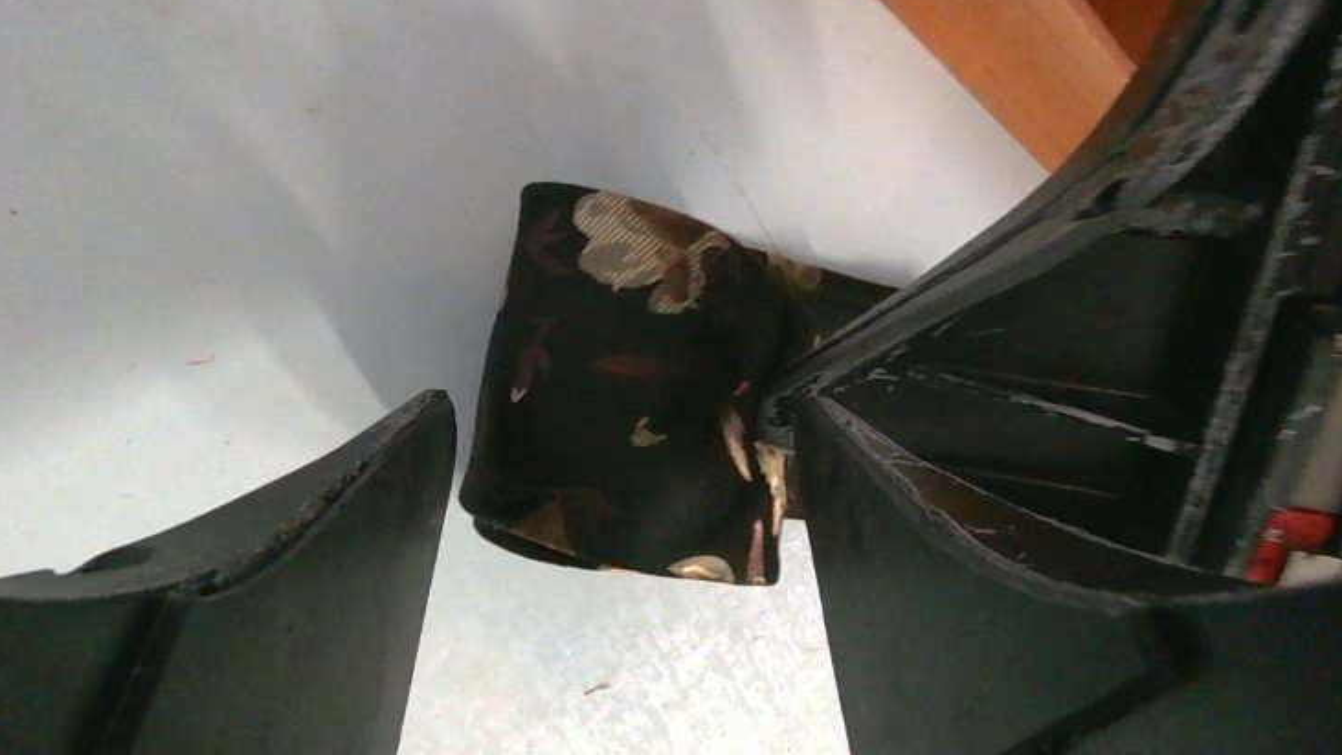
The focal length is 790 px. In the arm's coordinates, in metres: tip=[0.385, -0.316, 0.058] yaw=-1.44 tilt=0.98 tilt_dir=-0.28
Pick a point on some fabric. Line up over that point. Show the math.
Fabric: pixel (656, 318)
Where the gripper would land: (618, 409)
Error right in the picture: about 0.004 m
Error up in the picture: about 0.018 m
Picture right, in the arm's axes = (cos(yaw), sin(yaw)) = (cos(-1.44), sin(-1.44)) = (0.130, -0.991)
Picture up, in the arm's axes = (-sin(yaw), cos(yaw)) = (0.991, 0.130)
Move = error right * picture right + error up * picture up = 0.004 * (0.130, -0.991) + 0.018 * (0.991, 0.130) = (0.018, -0.002) m
Goal = tip + move = (0.385, -0.316) + (0.018, -0.002) = (0.403, -0.318) m
Length of the move = sqrt(0.018^2 + (-0.002)^2) = 0.018 m
Lined up already (within 0.02 m)? 0.018 < 0.02, so yes
